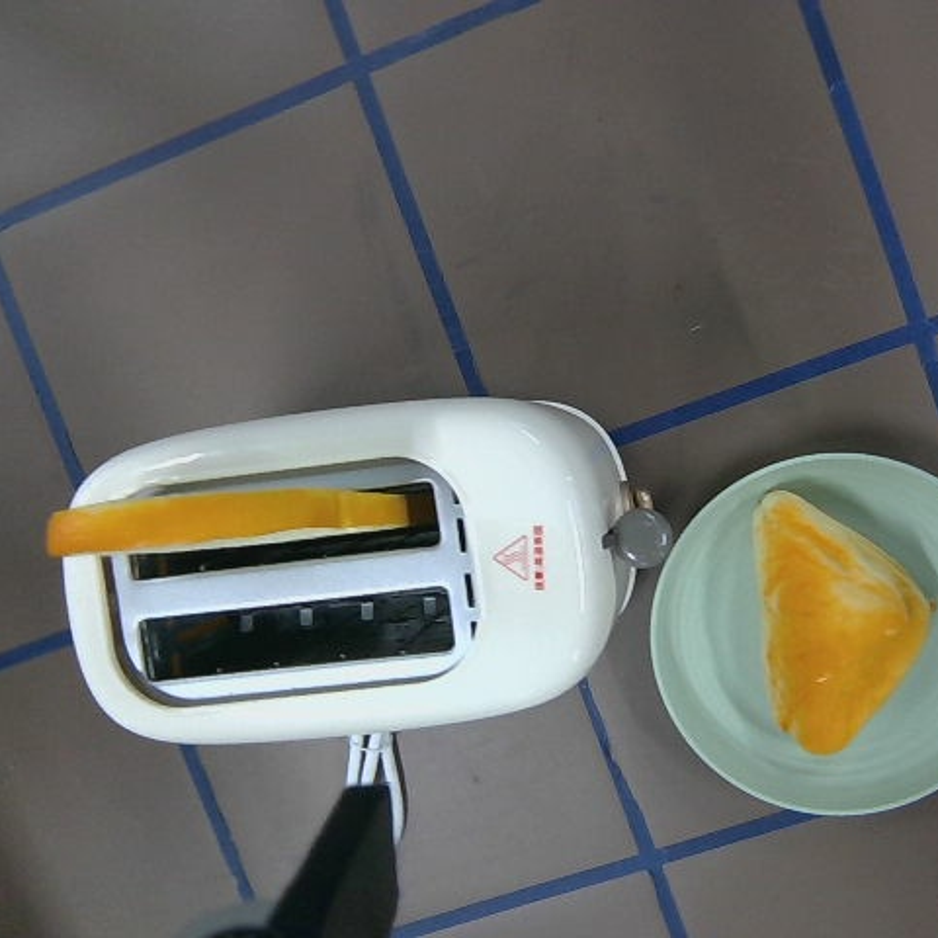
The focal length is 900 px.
Please find the distance between the round grey knob near 641,538 and the gripper's fingertips. [cm]
About 21.1 cm
